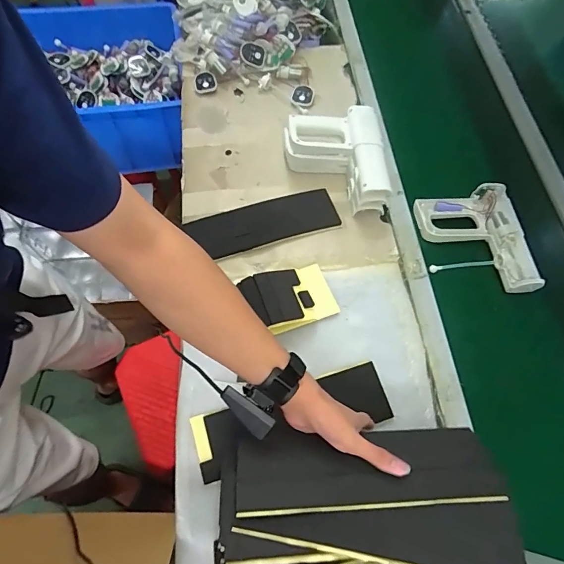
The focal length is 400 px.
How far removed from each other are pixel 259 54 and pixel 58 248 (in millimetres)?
1077

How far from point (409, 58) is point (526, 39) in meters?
0.307

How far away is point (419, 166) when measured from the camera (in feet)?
4.631

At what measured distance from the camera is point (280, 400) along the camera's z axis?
1.471 feet

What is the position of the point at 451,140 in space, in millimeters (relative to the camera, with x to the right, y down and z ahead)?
(536, -448, 1256)

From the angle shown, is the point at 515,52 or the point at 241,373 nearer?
the point at 241,373

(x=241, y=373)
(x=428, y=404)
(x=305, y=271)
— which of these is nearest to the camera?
(x=241, y=373)

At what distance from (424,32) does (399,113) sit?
309 mm

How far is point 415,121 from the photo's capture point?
51.08 inches

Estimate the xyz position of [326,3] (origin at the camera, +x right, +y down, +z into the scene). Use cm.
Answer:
(11.8, -73.3, 104.6)

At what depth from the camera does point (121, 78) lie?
3.504ft

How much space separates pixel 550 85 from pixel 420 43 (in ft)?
1.379

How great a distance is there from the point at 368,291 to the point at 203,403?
1.151 feet

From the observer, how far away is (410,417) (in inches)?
24.81

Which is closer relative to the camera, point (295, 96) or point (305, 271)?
point (305, 271)

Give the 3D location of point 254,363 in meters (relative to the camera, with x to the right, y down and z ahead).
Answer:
(-0.029, 0.087, 0.425)

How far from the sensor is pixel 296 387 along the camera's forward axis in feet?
1.442

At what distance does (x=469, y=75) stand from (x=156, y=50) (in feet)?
2.764

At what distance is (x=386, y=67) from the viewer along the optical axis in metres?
1.227

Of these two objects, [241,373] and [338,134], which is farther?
[338,134]

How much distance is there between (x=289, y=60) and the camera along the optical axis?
0.930 m

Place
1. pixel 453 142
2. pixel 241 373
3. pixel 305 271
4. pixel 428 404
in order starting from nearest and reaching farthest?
pixel 241 373 → pixel 428 404 → pixel 305 271 → pixel 453 142

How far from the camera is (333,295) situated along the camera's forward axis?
0.725m
